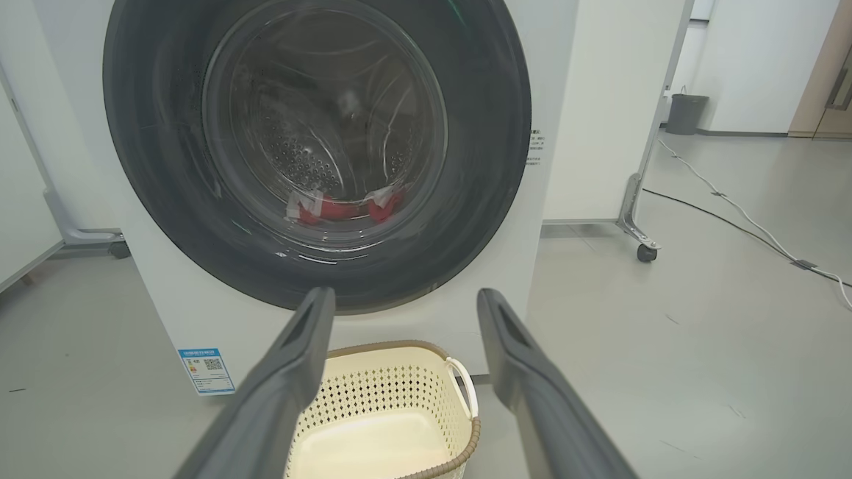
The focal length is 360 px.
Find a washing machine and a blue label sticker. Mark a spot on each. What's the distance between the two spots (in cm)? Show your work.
Washing machine: pixel (318, 115), depth ~ 51.2 cm
Blue label sticker: pixel (203, 364), depth ~ 59.9 cm
Difference across the image ~ 43.9 cm
Depth difference = 59.9 - 51.2 = 8.7 cm
Straight-line distance = sqrt(difference across the image**2 + depth difference**2) = sqrt(43.9**2 + 8.7**2) = 44.8 cm
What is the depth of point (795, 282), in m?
0.994
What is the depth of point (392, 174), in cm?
53.7
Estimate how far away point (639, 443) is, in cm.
58.0
